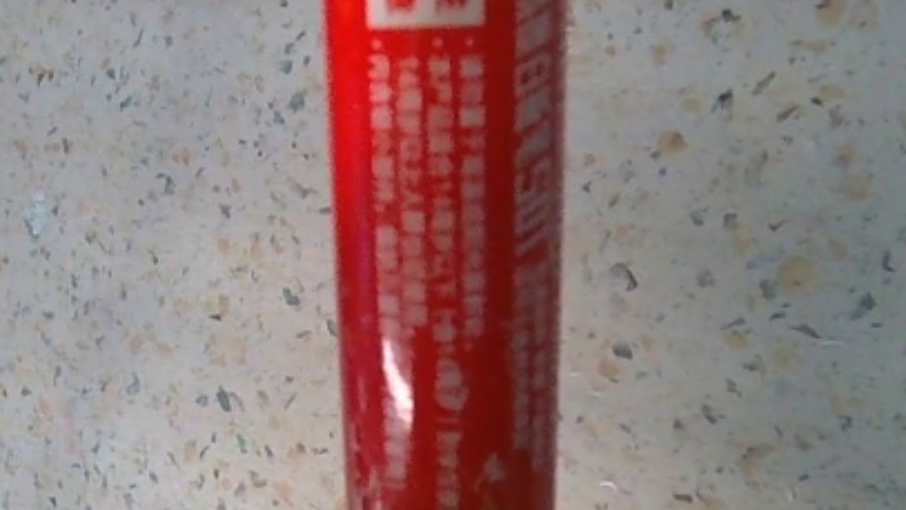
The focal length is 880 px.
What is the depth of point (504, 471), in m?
0.056
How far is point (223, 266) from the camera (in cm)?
16.9
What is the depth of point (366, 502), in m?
0.059
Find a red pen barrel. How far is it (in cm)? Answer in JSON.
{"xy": [444, 221], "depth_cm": 5.0}
